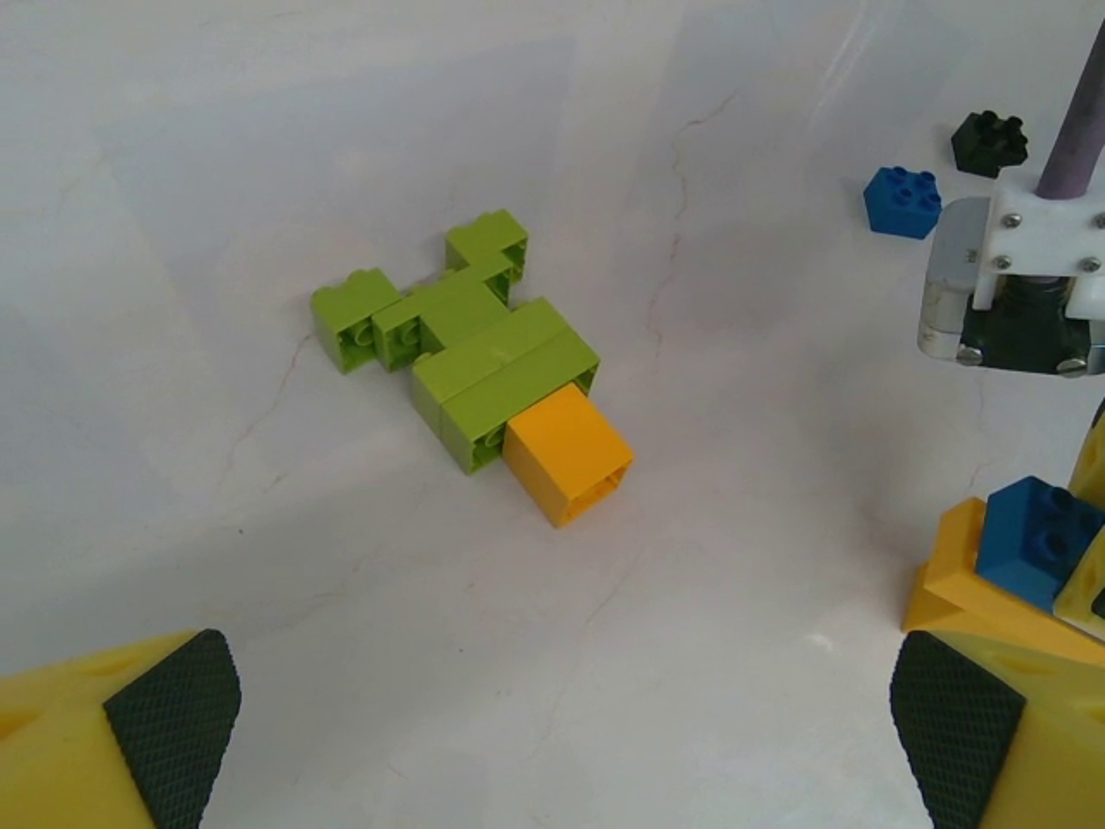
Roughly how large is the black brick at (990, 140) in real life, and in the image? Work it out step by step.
Real span ~ 3.8 cm
Opposite edges: (990, 111), (990, 177)
Span in the image = 177 - 111 = 66 px
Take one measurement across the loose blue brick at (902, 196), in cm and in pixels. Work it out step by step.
Real span ~ 3.4 cm
Opposite edges: (896, 234), (907, 172)
Span in the image = sqrt((907 - 896)**2 + (234 - 172)**2) = 63 px
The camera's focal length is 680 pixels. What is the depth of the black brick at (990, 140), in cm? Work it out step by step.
Depth = focal length * real span / span in the image = 680 * 3.8 / 66 = 39.2 cm
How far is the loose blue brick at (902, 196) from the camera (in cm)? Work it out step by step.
Depth = focal length * real span / span in the image = 680 * 3.4 / 63 = 36.7 cm
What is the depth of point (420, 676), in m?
0.234
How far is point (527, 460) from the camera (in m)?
0.254
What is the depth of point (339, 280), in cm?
30.8
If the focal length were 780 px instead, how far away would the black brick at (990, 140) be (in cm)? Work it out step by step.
Depth = focal length * real span / span in the image = 780 * 3.8 / 66 = 44.9 cm
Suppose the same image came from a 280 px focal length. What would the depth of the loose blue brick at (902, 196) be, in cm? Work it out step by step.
Depth = focal length * real span / span in the image = 280 * 3.4 / 63 = 15.1 cm
